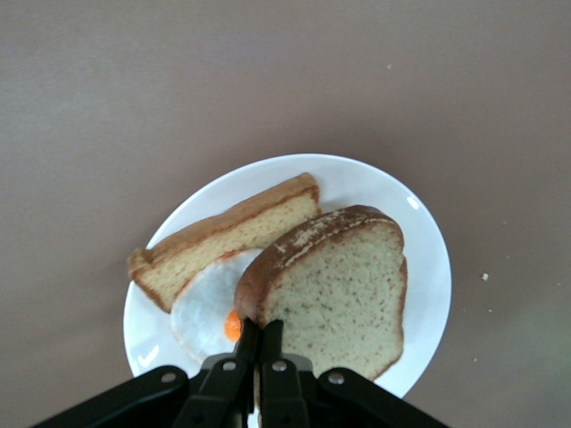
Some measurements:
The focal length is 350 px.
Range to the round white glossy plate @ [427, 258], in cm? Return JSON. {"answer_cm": 24.6}
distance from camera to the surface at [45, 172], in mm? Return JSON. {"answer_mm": 209}
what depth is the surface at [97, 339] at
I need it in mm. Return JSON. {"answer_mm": 241}
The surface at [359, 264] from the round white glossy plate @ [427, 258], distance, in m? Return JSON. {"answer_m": 0.104}
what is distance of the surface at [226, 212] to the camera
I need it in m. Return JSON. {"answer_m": 0.203}
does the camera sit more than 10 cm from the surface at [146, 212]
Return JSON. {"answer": true}
